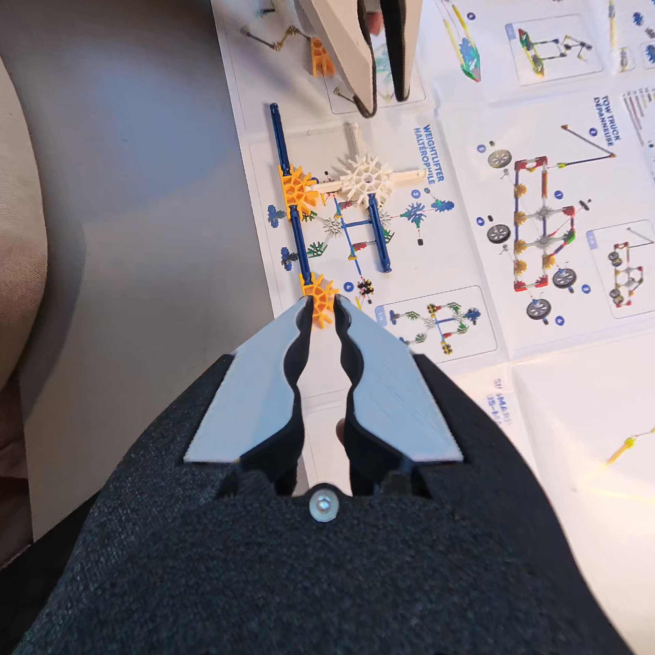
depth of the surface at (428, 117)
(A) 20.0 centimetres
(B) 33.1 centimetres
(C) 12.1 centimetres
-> A
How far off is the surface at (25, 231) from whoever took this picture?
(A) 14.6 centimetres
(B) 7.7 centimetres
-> A
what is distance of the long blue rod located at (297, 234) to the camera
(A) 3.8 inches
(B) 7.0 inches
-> B
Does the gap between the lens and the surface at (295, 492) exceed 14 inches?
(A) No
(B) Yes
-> A
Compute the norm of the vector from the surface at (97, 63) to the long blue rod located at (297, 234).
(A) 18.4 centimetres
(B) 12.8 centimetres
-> A
